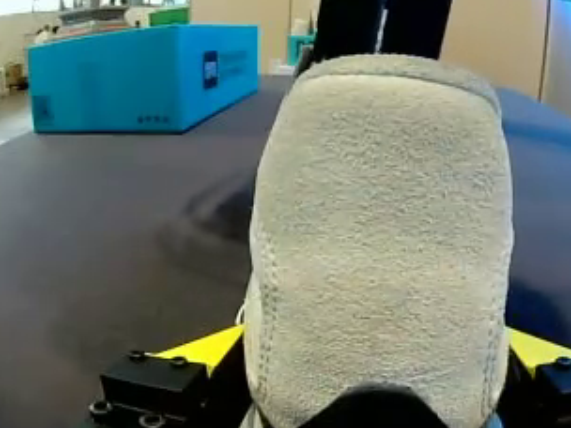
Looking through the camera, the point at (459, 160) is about 7.7 cm away.
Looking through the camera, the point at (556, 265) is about 20.2 cm away.
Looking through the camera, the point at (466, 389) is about 7.2 cm away.
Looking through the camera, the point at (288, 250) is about 8.4 cm away.
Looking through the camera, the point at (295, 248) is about 8.4 cm away.
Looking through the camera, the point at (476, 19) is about 180.4 cm away.
